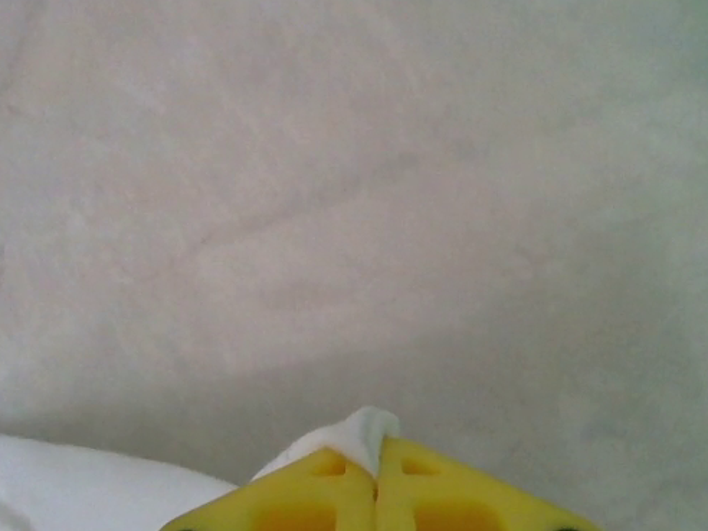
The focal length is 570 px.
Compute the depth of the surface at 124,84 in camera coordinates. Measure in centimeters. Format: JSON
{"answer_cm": 25.0}
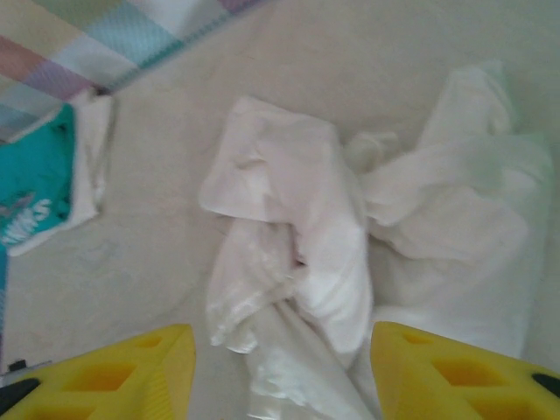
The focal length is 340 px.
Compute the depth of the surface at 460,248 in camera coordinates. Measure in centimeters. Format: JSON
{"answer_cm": 21.0}
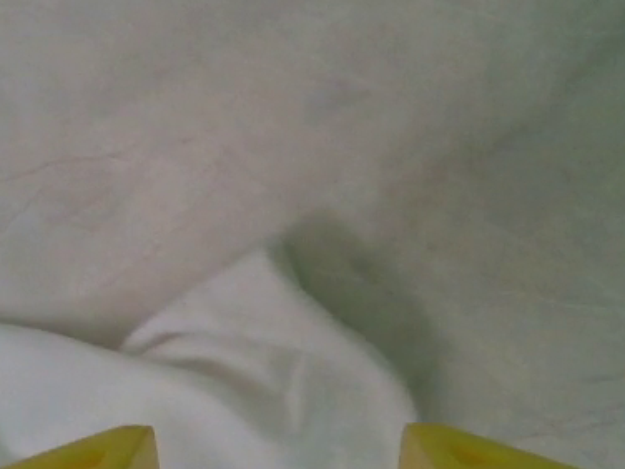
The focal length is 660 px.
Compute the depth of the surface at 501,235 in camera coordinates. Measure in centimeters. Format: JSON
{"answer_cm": 12.1}
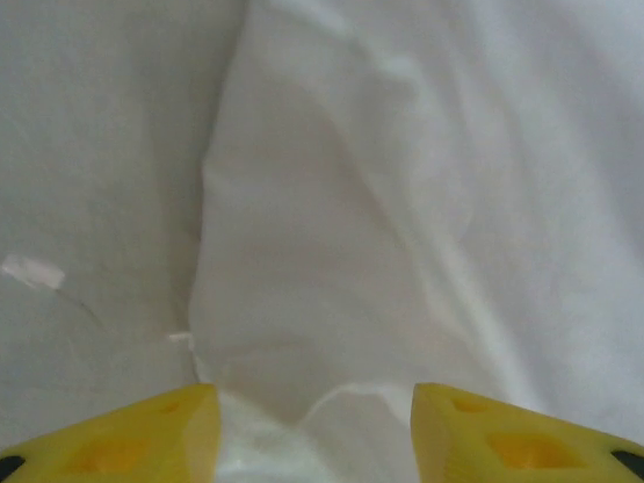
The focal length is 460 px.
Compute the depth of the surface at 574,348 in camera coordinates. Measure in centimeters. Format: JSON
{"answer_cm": 14.7}
